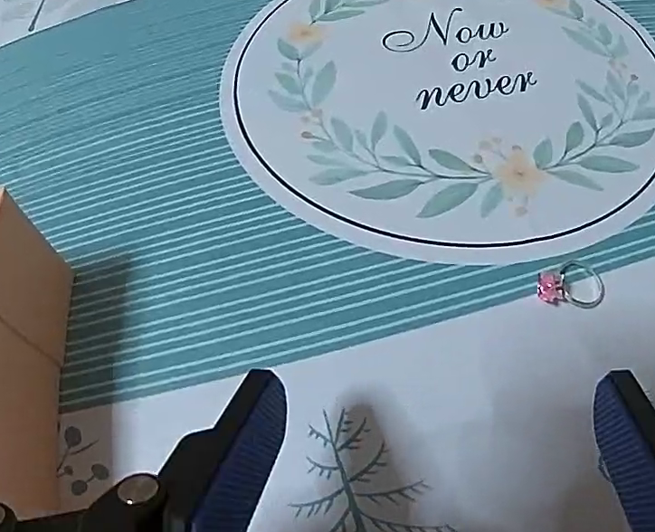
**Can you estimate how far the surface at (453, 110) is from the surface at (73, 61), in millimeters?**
196

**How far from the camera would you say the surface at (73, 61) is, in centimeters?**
25.6

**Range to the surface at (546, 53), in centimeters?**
22.1

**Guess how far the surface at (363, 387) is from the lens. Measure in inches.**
6.1

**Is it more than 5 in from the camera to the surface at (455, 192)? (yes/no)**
Yes

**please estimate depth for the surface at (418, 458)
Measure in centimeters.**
14.4

